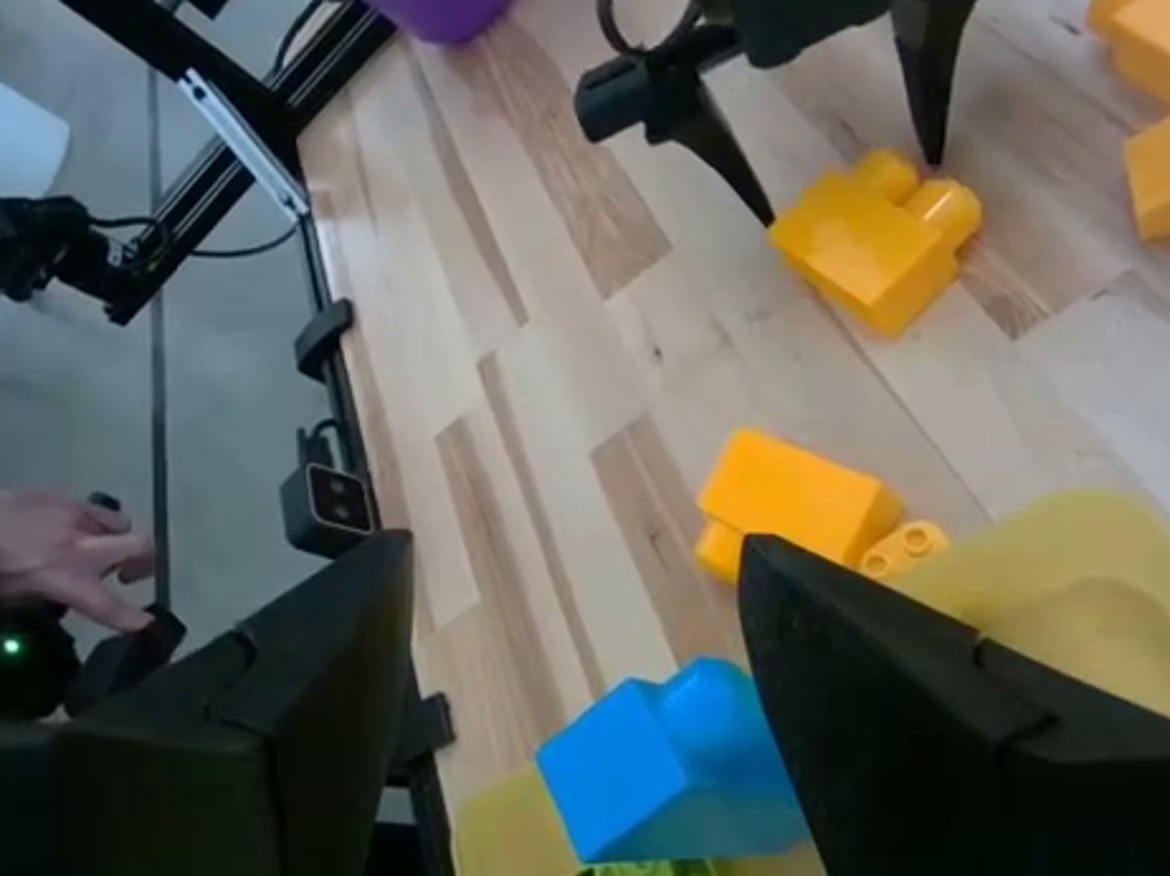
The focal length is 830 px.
the depth at the yellow-orange block at <869, 234>? Report lengths in centimeters. Leave out the unit.
32.8
Set the gripper width for the yellow-orange block at <869, 234>: how wide is it? Report lengths in centimeters. Leave out the unit.
6.6
